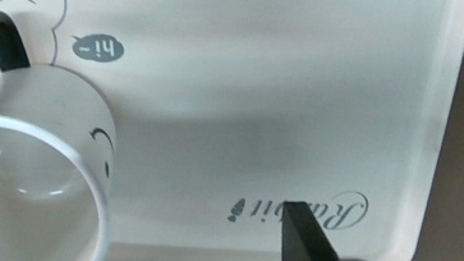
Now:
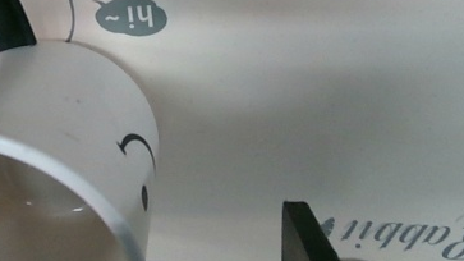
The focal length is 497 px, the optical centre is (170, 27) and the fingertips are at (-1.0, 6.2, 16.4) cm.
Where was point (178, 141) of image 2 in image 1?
[129, 139]
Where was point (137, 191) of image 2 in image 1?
[102, 163]
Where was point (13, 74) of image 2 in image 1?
[17, 86]
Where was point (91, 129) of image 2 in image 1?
[73, 122]
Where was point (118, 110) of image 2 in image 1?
[89, 112]
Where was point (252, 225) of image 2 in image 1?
[186, 205]
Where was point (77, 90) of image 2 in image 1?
[62, 97]
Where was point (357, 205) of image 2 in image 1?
[262, 188]
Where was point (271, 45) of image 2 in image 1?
[199, 69]
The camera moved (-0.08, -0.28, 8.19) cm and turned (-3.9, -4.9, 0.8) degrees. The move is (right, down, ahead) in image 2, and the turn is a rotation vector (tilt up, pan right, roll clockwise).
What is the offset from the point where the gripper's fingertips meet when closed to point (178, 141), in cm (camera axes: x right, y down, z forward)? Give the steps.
Same point in image 1: (129, 139)
Lens distortion: small
With the camera's turn undone = (129, 139) rotated by (3.9, 4.9, -0.8) degrees = (173, 104)
Disparity in y = 104 − 141 = -37 px
Pixels from centre = 104 − 27 = 77 px
Depth = (focal length × move down − pixels from centre × move ahead) / disparity = (497 × (-0.28) − 77 × 8.19) / (-37) = (-139.16 − 630.63) / (-37) = -769.79 / (-37) = 20.8 cm
Right of the camera = (x − centre x) × depth / focal length = (178 − 170) × 20.8 / 497 = 0.3 cm
Down from the camera = (y − centre y) × depth / focal length = (141 − 27) × 20.8 / 497 = 4.8 cm
From the fingertips = (right, down, depth) − fingertips = (0.3, 4.8, 20.8) − (-1.0, 6.2, 16.4) = (1.3, -1.4, 4.4) cm
Between the fingers? no
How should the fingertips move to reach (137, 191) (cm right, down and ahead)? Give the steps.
Same point in image 1: (102, 163)
Lens distortion: small
With the camera's turn undone = (102, 163) rotated by (3.9, 4.9, -0.8) degrees = (147, 127)
Disparity in y = 127 − 191 = -64 px
Pixels from centre = 127 − 27 = 100 px
Depth = (focal length × move down − pixels from centre × move ahead) / disparity = (497 × (-0.28) − 100 × 8.19) / (-64) = (-139.16 − 819) / (-64) = -958.16 / (-64) = 15.0 cm
Right of the camera = (x − centre x) × depth / focal length = (137 − 170) × 15.0 / 497 = -1.0 cm
Down from the camera = (y − centre y) × depth / focal length = (191 − 27) × 15.0 / 497 = 4.9 cm
From the fingertips = (right, down, depth) − fingertips = (-1.0, 4.9, 15.0) − (-1.0, 6.2, 16.4) = (0.0, -1.3, -1.4) cm
Between the fingers? maybe
